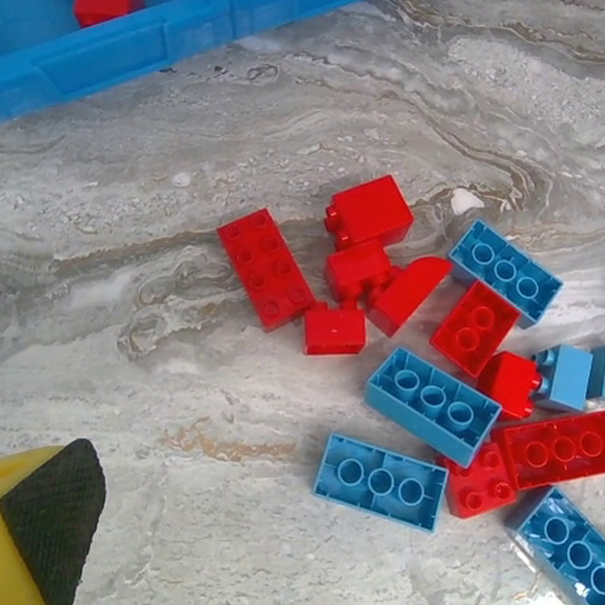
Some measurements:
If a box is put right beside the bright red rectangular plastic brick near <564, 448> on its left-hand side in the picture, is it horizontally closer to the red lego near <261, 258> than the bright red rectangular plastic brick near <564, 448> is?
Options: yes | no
yes

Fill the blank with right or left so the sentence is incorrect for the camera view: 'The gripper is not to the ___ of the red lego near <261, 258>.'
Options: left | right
right

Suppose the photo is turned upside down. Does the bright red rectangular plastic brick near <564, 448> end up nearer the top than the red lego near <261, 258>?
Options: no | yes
yes

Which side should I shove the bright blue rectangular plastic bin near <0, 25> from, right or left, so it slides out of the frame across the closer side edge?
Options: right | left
right

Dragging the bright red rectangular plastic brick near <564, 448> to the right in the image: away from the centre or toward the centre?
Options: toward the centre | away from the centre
away from the centre

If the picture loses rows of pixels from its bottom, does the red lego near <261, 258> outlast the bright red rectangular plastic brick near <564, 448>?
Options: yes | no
yes

